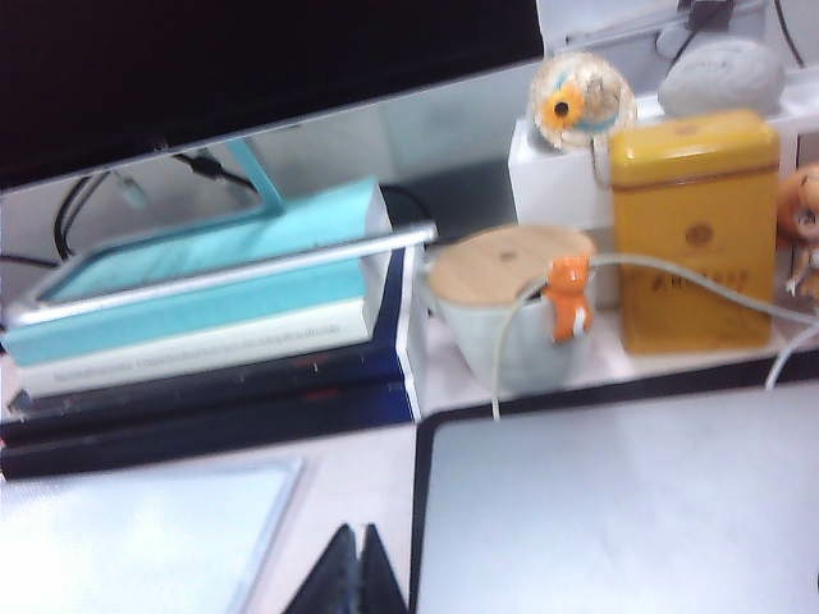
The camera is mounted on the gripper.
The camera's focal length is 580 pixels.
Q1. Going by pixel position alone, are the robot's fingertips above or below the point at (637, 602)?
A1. above

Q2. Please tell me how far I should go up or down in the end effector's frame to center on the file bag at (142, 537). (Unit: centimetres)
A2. 20.4 centimetres down

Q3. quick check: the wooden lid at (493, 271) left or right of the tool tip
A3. right

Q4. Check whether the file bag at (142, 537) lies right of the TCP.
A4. nope

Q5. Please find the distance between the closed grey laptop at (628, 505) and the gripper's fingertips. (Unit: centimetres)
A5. approx. 18.4 centimetres

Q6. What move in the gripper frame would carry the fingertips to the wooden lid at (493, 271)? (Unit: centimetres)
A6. 5.0 centimetres to the right / 8.5 centimetres down / 24.9 centimetres forward

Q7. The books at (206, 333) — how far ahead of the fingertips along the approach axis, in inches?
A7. approx. 10.1 inches

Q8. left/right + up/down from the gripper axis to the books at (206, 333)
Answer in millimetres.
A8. 136 millimetres to the left / 137 millimetres down

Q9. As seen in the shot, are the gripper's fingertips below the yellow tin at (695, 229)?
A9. yep

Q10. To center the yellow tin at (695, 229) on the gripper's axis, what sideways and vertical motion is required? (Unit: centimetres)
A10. 15.8 centimetres to the right / 5.2 centimetres down

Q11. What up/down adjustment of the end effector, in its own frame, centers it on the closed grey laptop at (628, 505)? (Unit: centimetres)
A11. 11.8 centimetres down

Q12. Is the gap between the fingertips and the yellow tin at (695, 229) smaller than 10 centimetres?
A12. nope

